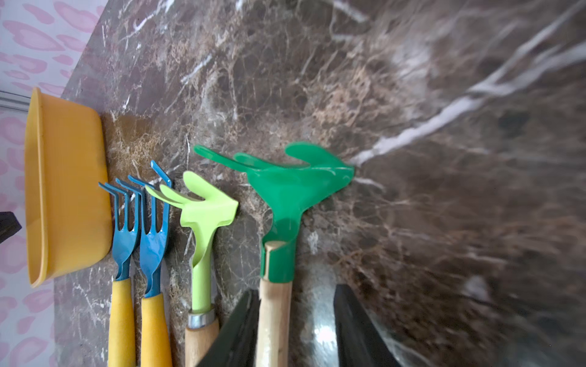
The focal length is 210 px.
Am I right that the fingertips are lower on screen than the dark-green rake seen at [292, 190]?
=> yes
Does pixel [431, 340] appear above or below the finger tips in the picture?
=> below
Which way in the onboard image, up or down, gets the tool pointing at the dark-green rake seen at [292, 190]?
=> up
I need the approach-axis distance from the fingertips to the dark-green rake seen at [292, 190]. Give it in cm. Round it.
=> 4
